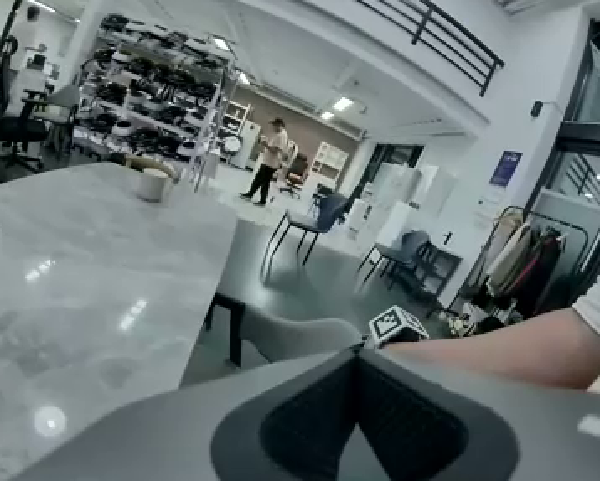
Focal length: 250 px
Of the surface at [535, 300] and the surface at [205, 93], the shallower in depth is the surface at [535, 300].
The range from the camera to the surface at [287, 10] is 7 feet.
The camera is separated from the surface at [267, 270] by 7 feet.
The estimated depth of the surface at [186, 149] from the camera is 9 feet.
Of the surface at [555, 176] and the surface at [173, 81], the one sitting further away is the surface at [173, 81].
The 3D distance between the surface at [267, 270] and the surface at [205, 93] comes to 7 feet.
